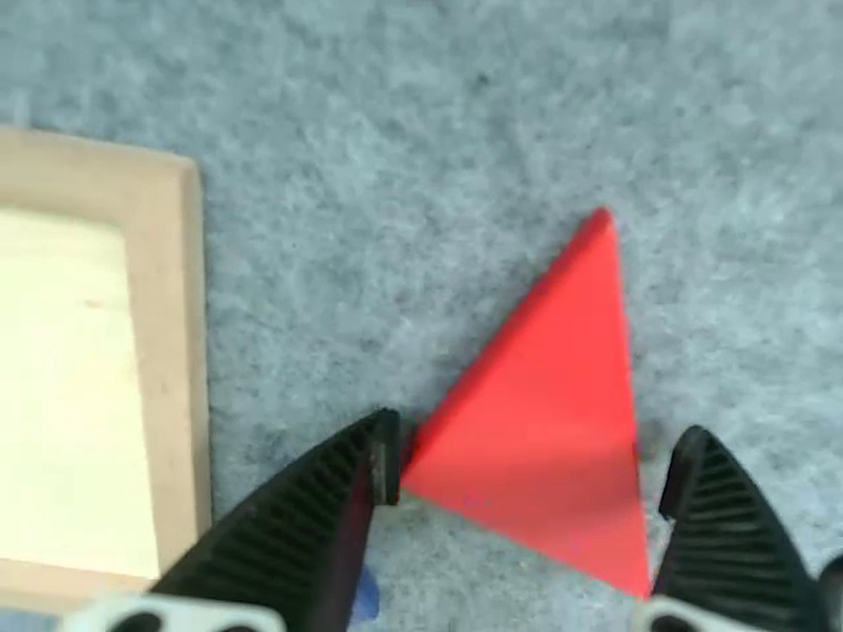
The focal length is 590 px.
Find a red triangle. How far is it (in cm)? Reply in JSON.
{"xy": [524, 450], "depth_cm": 11.2}
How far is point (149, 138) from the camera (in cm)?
9.7
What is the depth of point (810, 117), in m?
0.092
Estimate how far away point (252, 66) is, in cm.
9.1
